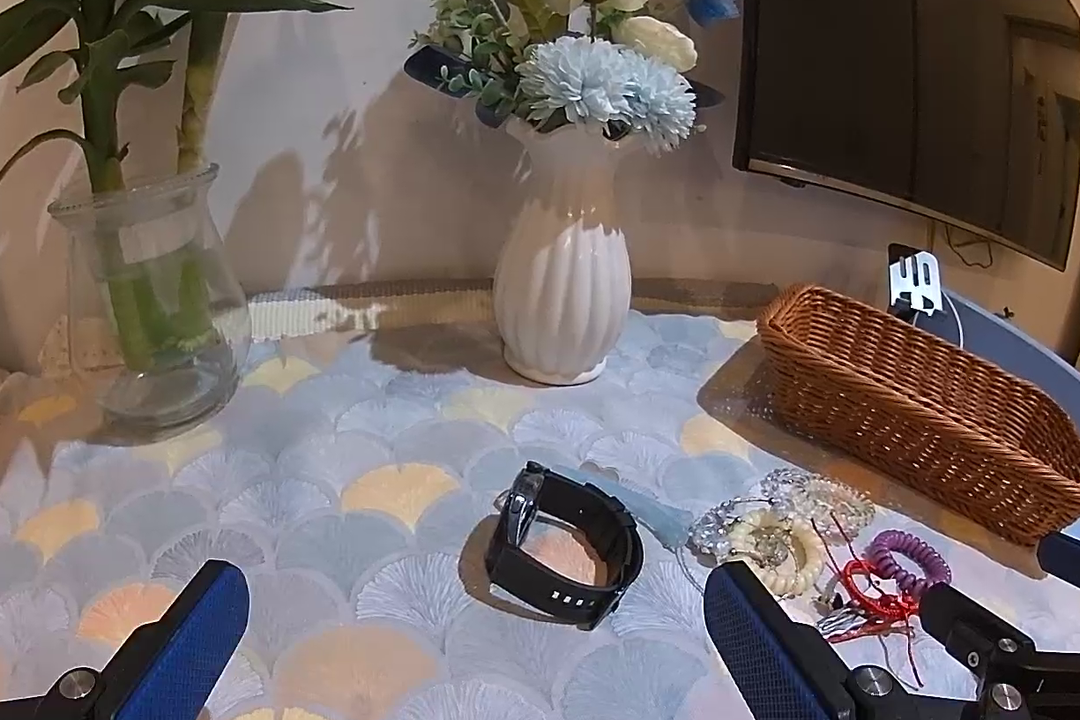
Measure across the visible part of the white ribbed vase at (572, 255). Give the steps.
True size: about 8.3 cm
Edges: (502, 249), (629, 260)
Size in pixels = sqrt((629 - 502)^2 + (260 - 249)^2) = 127 px
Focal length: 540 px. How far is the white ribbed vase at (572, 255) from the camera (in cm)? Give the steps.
Distance from the camera = focal length * true size / size in pixels = 540 * 8.3 / 127 = 35.3 cm
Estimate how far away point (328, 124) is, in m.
0.363
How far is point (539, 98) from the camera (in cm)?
26.2
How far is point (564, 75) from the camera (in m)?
0.247
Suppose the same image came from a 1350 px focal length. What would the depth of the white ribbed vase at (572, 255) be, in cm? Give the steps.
Distance from the camera = focal length * true size / size in pixels = 1350 * 8.3 / 127 = 88.2 cm
